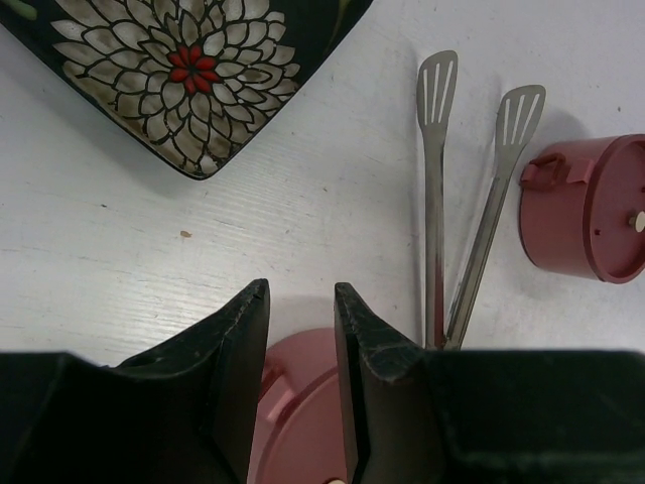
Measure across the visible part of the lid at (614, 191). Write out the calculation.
Actual size ≈ 13.4 cm
Edge pixels: (614, 141), (614, 282)
Apparent size = 282 − 141 = 141 px
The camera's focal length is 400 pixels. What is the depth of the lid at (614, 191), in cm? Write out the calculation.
Depth = focal length × actual size / apparent size = 400 × 13.4 / 141 = 38.0 cm
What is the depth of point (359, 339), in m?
0.09
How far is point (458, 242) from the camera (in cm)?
37.1
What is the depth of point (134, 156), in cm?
23.3
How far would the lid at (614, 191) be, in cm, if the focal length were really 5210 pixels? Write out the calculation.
Depth = focal length × actual size / apparent size = 5210 × 13.4 / 141 = 495.1 cm
